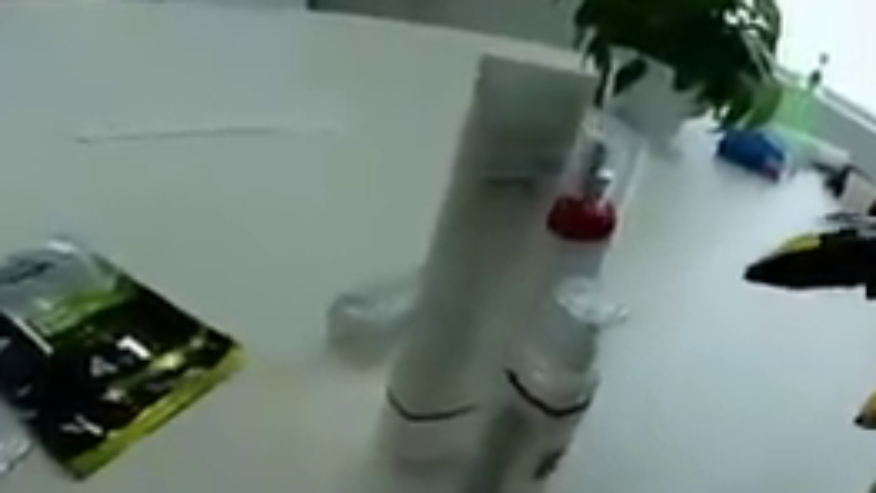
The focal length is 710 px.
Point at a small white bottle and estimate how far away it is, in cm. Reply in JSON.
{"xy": [547, 388], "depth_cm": 24.9}
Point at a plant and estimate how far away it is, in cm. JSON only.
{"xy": [687, 21], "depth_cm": 96.8}
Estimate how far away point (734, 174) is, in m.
1.098
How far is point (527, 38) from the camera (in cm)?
294.5
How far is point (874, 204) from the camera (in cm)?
125.1
